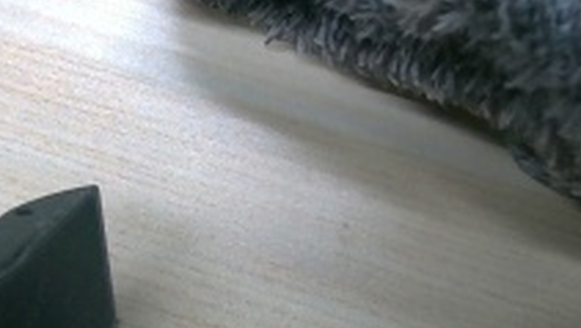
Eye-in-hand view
Q: Has the cloth at pixel (535,4) got more than 9 centimeters of space between it and the camera?
A: no
Q: Nearer to camera: pixel (34,265), or pixel (218,241)?
A: Pixel (34,265).
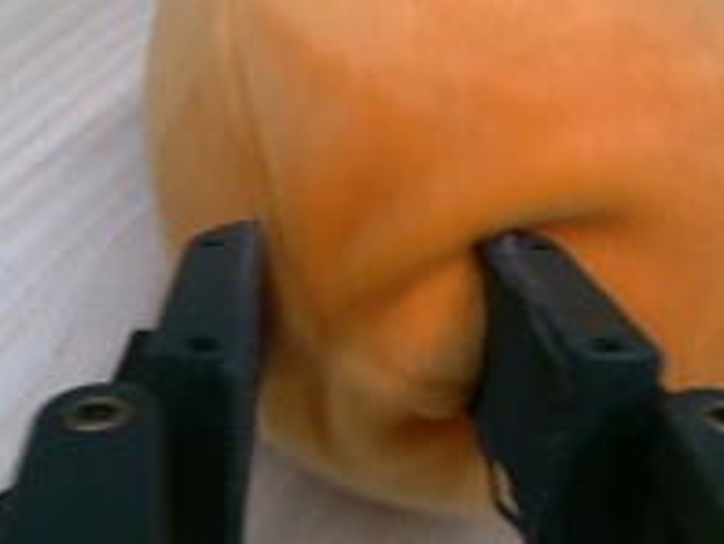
Q: Has the orange plush toy at pixel (475,49) got more than 20 centimeters of space between it and the camera?
A: no
Q: Nearer to camera: pixel (681,494), or pixel (1,417)?
A: Pixel (681,494).
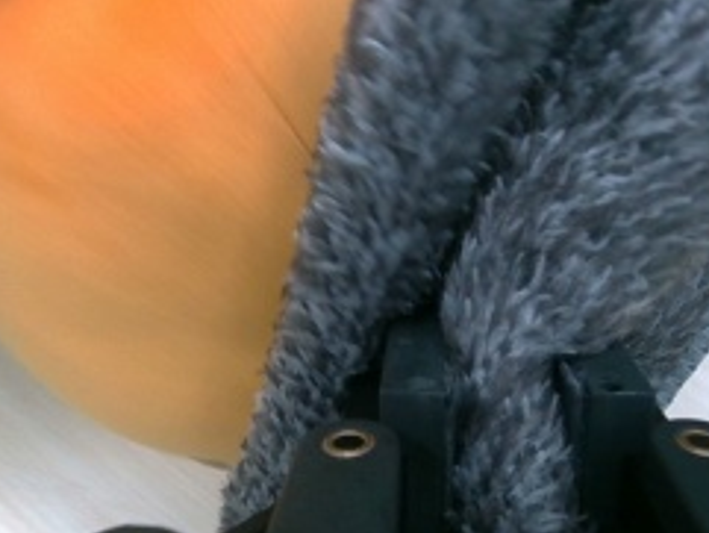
Q: Has the orange plush toy at pixel (107,169) got more than 8 centimeters of space between it and the camera?
A: yes
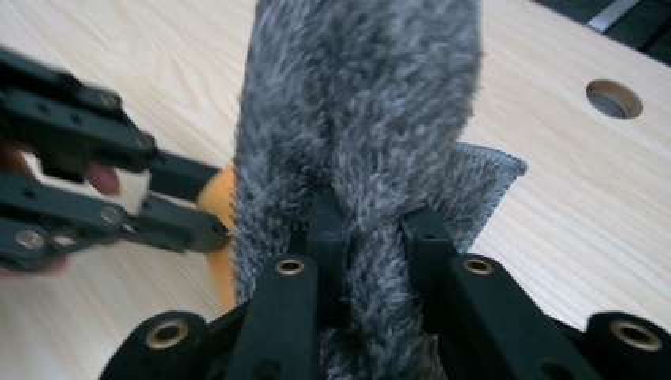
Q: Has the shaggy grey fleece cloth at pixel (364,103) got more than 5 centimeters of space between it and the camera?
A: yes
